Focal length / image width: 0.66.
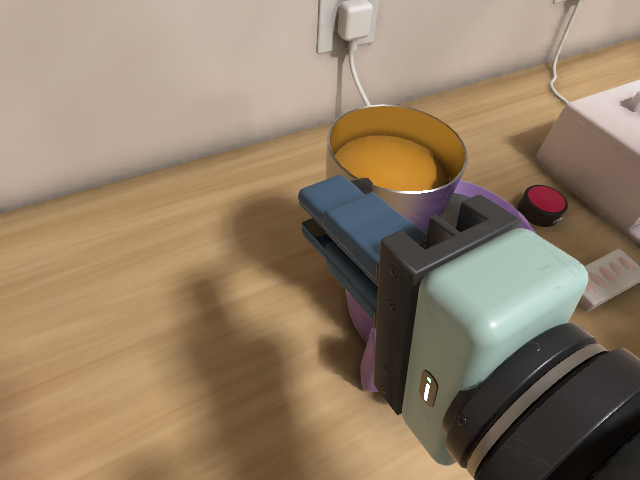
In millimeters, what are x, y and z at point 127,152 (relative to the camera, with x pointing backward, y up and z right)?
(-512, 105, -232)

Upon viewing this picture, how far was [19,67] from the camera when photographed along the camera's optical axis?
15.63 inches

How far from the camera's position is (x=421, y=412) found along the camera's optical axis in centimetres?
16.9

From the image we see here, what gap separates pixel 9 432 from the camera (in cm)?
34.6

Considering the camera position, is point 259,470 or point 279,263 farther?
point 279,263

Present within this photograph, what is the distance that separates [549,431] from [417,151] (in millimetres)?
256

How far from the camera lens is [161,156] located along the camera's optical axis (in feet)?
1.77

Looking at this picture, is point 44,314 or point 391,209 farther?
point 44,314

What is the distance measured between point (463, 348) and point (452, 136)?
22.7cm

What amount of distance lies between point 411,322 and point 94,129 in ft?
1.49

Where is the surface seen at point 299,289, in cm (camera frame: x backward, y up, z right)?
(-44.6, -5.2, -2.1)

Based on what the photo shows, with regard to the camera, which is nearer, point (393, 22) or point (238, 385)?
point (238, 385)

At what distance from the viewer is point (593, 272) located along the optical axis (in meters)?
0.46

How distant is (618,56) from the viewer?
804mm

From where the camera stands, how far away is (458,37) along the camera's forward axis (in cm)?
63.1

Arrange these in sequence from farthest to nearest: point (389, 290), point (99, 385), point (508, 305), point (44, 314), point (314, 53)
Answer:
point (314, 53), point (44, 314), point (99, 385), point (389, 290), point (508, 305)

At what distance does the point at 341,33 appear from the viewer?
1.680 feet

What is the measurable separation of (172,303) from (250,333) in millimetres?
87

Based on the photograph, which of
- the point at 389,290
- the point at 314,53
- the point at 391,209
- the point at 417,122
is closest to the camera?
the point at 389,290

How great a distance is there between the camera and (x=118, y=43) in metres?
0.42

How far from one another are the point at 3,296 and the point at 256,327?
254mm

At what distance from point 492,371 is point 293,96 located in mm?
502

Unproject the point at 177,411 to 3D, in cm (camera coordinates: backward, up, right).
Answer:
(-36.3, -14.6, -12.2)
